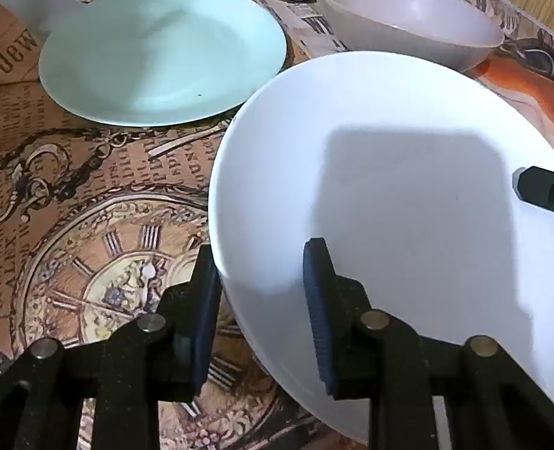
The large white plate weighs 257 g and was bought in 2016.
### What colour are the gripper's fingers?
The gripper's fingers are black.

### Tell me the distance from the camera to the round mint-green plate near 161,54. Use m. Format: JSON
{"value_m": 0.236}

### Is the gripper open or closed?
The gripper is open, with a gap between its fingers.

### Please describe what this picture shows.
A black gripper reaches over the rim of a large white plate on a brown surface printed with clock faces, with a pale mint plate and a greyish dish behind it.

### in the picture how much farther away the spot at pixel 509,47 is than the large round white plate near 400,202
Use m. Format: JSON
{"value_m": 0.162}

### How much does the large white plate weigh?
The large white plate weighs 257 g.

